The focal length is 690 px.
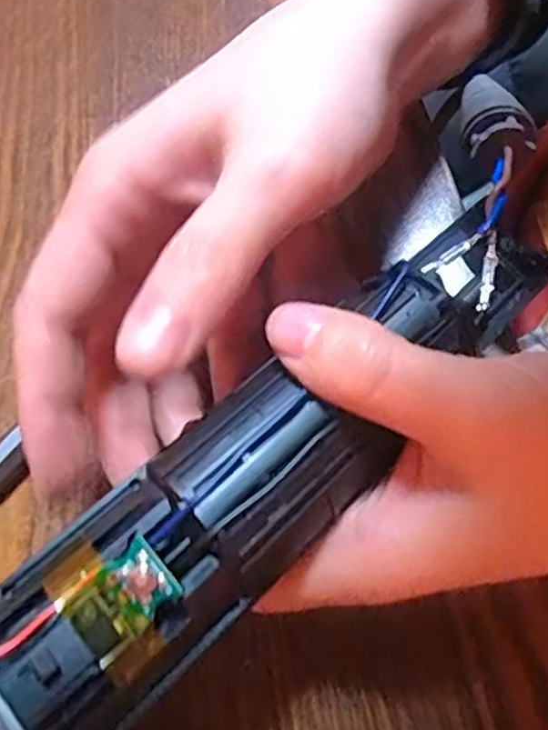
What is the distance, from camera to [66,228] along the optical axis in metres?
0.16

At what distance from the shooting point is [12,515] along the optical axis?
0.22 m

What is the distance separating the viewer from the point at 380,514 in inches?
5.97

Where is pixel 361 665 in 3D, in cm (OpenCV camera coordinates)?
(2.3, 7.3, 18.7)

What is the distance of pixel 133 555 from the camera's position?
136 millimetres

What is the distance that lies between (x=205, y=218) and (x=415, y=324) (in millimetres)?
53

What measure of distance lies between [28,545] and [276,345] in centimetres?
10.7

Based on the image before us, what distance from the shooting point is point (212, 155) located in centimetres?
15.5

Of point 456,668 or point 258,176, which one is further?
point 456,668

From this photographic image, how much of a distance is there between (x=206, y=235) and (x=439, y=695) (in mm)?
127

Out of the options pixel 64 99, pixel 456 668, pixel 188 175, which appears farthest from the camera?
pixel 64 99

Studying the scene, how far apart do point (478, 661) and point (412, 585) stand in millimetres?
50

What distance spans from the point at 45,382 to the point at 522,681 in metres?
0.14

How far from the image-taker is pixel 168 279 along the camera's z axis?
0.14 metres

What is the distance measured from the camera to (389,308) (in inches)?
6.24

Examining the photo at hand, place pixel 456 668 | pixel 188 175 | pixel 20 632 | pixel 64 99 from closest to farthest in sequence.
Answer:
pixel 20 632, pixel 188 175, pixel 456 668, pixel 64 99

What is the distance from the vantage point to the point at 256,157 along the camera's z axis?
0.476ft

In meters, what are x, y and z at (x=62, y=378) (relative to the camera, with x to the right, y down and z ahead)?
(-0.046, 0.001, 0.163)

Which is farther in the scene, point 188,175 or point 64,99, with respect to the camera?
point 64,99

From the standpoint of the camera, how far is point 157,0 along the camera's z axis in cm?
28.9

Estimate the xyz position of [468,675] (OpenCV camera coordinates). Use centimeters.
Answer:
(4.9, 7.5, 18.4)
